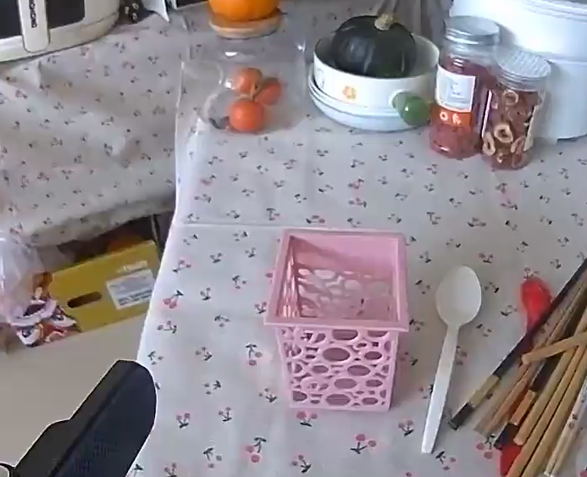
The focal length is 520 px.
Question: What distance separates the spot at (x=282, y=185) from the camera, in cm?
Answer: 52.1

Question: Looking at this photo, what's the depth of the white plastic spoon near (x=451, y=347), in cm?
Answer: 35.6

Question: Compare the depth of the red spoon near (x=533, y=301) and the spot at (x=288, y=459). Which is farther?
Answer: red spoon near (x=533, y=301)

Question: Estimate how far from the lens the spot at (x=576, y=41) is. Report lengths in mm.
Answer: 455

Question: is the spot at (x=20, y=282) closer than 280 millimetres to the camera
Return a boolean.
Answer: false

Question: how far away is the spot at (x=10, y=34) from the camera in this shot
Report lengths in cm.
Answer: 56.1

